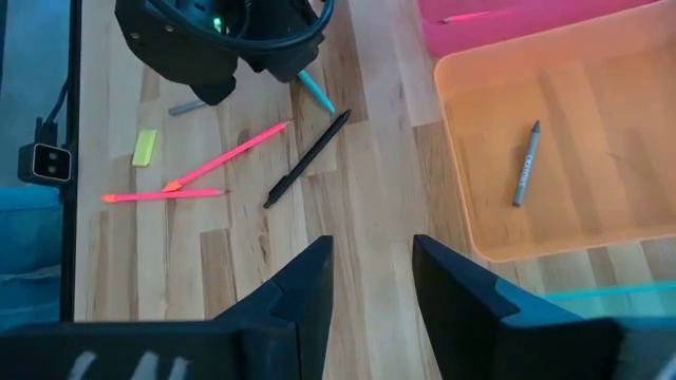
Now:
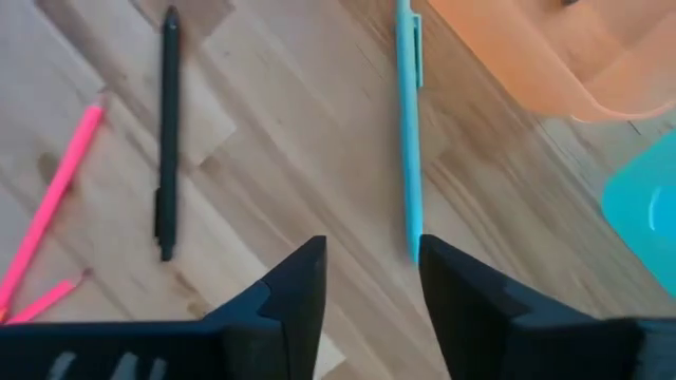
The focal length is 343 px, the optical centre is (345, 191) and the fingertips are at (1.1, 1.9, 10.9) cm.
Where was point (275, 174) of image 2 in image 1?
[339, 199]
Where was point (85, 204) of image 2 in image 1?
[248, 161]
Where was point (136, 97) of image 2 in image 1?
[302, 131]
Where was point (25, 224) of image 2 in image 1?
[217, 155]
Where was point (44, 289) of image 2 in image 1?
[204, 187]
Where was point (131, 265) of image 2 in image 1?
[248, 200]
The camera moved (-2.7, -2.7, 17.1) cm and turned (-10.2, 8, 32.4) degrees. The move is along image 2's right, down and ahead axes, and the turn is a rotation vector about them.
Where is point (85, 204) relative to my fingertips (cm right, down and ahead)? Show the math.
Match in image 1: (248, 161)
Lens distortion: small
Corrected for the turn = (248, 161) rotated by (10.2, -8, -32.4) degrees = (175, 173)
Parallax in x = 175 - 85 = 90 px
Pixels from centre = 175 - 345 = -170 px
Depth = (focal length × move right - pixels from centre × move ahead) / parallax = (343 × (-2.7) - (-170) × 17.1) / 90 = (-926.1 - (-2907)) / 90 = 1980.9 / 90 = 22.0 cm
Right of the camera ≈ -16.9 cm
Down from the camera ≈ 0.9 cm
Offset = (right, down, depth) - fingertips = (-16.9, 0.9, 22.0) - (1.1, 1.9, 10.9) = (-18.0, -1.0, 11.1) cm
Would closing now pinch that exact spot? no
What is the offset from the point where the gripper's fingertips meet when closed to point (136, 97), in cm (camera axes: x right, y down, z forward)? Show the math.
Match in image 1: (302, 131)
Lens distortion: small
Corrected for the turn = (302, 131) rotated by (10.2, -8, -32.4) degrees = (206, 115)
Parallax in x = 206 - 136 = 70 px
Pixels from centre = 206 - 345 = -139 px
Depth = (focal length × move right - pixels from centre × move ahead) / parallax = (343 × (-2.7) - (-139) × 17.1) / 70 = (-926.1 - (-2376.9)) / 70 = 1450.8 / 70 = 20.7 cm
Right of the camera = (x - centre x) × depth / focal length = (136 - 345) × 20.7 / 343 = -12.6 cm
Down from the camera = (y - centre y) × depth / focal length = (97 - 191) × 20.7 / 343 = -5.7 cm
Offset = (right, down, depth) - fingertips = (-12.6, -5.7, 20.7) - (1.1, 1.9, 10.9) = (-13.7, -7.6, 9.8) cm
Would closing now pinch that exact spot? no
